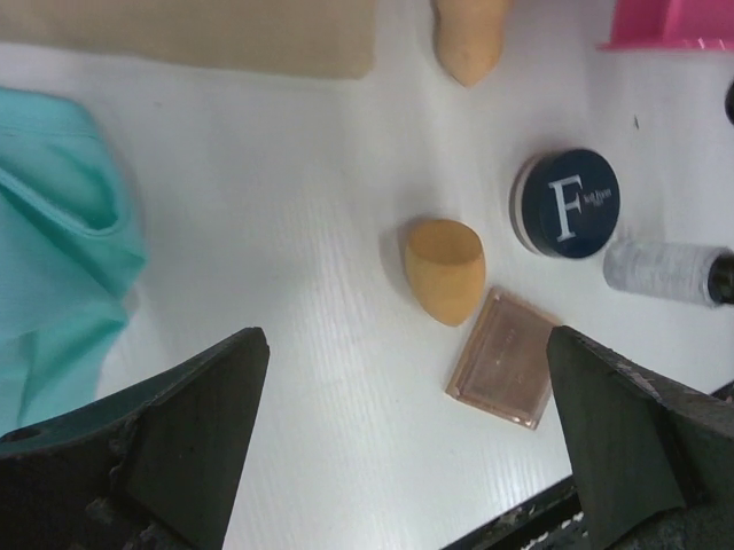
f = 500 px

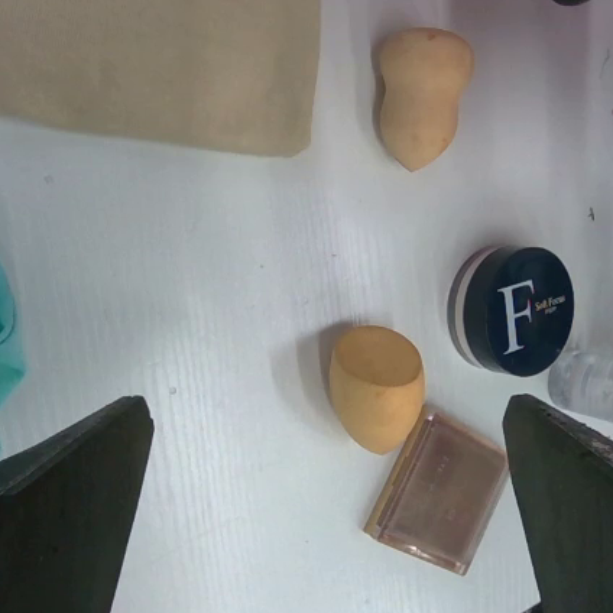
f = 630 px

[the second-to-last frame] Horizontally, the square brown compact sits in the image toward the right.
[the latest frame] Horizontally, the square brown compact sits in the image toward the right.
